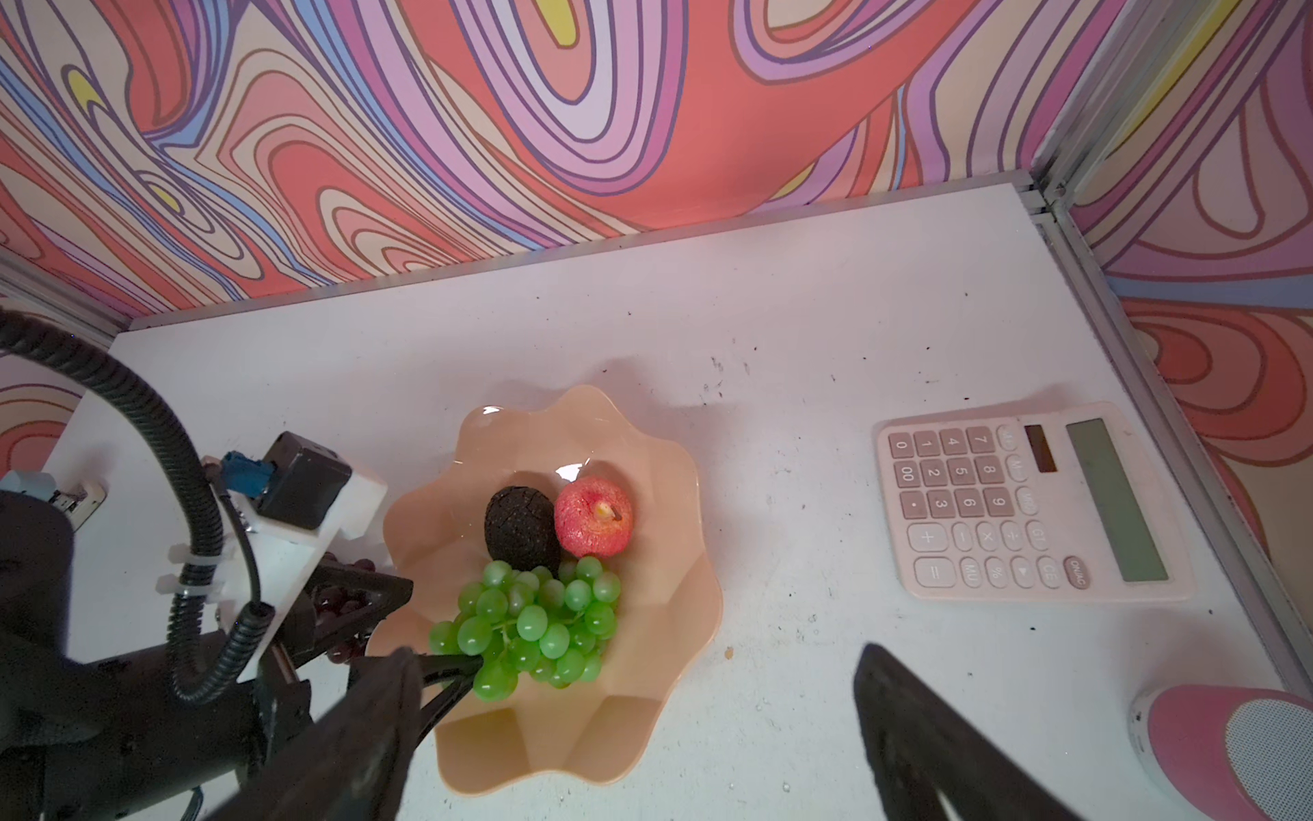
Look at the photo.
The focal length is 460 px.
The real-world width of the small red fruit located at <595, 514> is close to 5.9 centimeters.
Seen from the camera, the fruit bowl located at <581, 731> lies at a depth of 30.1 centimeters.
